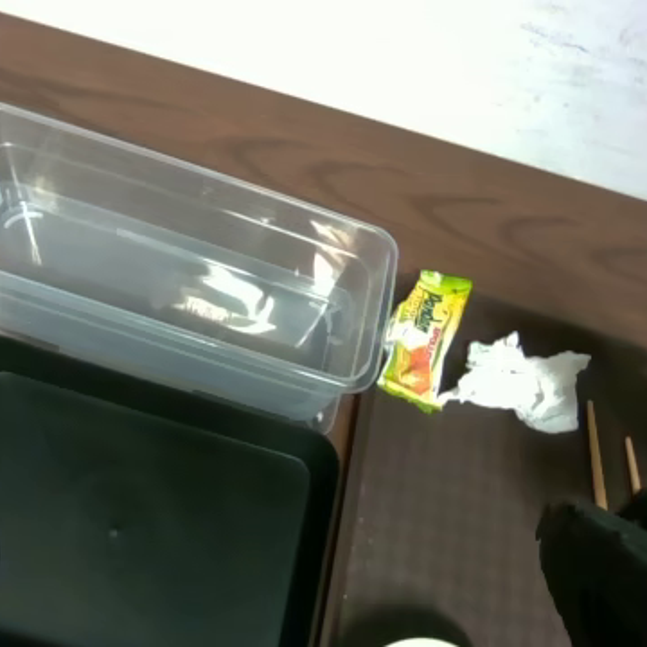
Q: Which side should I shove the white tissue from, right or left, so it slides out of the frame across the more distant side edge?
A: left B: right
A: B
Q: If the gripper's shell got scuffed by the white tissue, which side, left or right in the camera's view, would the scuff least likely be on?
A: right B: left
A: B
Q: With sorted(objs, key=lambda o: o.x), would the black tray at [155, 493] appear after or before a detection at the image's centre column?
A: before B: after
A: A
